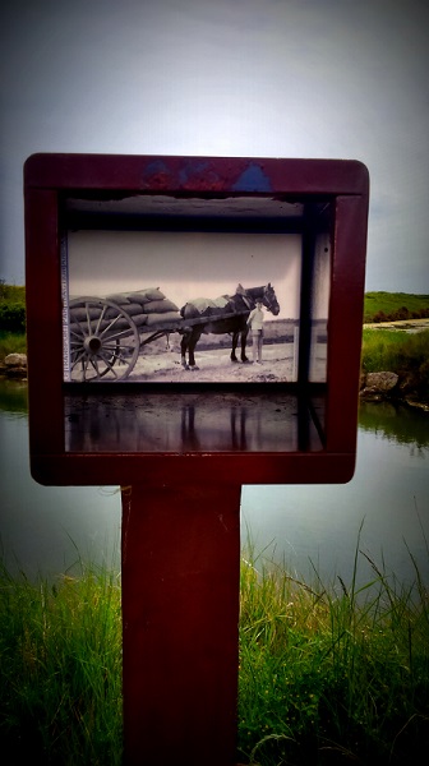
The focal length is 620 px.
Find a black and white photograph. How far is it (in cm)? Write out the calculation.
Location: (183, 305)
Edges: (68, 305), (326, 305)
Size in the image = 326 - 68 = 258 px
Real size ≈ 29.0 cm
Distance from the camera = focal length * real size / size in the image = 620 * 29.0 / 258 = 69.7 cm
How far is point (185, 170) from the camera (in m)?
0.504
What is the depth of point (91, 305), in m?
0.691
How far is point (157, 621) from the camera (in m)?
0.605
